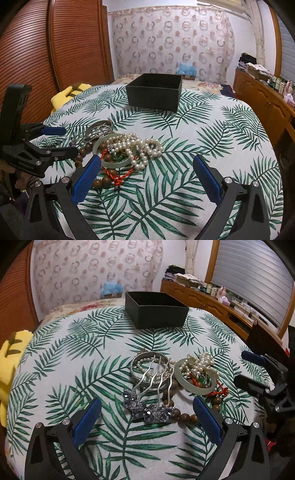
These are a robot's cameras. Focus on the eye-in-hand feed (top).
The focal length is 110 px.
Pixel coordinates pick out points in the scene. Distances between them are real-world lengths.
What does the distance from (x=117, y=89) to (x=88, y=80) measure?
2.889 ft

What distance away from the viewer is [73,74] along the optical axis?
82.6 cm

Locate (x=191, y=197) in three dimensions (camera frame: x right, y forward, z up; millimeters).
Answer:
(56, 115, -92)

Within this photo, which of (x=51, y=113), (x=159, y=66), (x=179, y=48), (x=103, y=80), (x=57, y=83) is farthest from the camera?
(x=159, y=66)

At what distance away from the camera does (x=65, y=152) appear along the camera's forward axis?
4.87 inches

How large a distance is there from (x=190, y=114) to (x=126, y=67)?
2.293 m

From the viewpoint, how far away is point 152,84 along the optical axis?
36.1cm

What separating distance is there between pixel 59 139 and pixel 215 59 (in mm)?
2273

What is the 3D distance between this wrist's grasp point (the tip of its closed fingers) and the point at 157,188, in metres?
0.048

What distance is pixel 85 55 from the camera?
887 mm

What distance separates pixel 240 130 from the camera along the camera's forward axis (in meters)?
0.193

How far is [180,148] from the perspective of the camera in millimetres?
180

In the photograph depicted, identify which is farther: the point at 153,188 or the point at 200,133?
the point at 200,133

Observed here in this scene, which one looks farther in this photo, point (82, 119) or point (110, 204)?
point (82, 119)

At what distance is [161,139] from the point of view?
200 mm

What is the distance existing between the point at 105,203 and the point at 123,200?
25 mm

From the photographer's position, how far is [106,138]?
191 mm

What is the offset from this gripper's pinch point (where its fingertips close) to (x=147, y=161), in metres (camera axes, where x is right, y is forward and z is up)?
(-0.001, 0.031, -0.017)

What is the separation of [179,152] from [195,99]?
0.200 m

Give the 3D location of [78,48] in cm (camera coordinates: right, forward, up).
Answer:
(-66.6, 76.5, 74.2)

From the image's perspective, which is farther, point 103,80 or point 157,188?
point 103,80

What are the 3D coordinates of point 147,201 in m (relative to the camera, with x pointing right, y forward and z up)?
(0.001, 0.118, -0.095)

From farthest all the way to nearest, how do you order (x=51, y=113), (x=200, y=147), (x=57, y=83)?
(x=57, y=83) → (x=51, y=113) → (x=200, y=147)

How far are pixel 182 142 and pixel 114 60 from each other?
8.047ft

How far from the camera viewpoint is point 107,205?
11.3 centimetres

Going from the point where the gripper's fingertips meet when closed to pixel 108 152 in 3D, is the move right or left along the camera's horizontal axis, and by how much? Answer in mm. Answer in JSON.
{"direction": "left", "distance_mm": 63}

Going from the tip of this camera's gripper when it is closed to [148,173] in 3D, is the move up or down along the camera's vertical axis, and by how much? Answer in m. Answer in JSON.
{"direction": "down", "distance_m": 0.032}
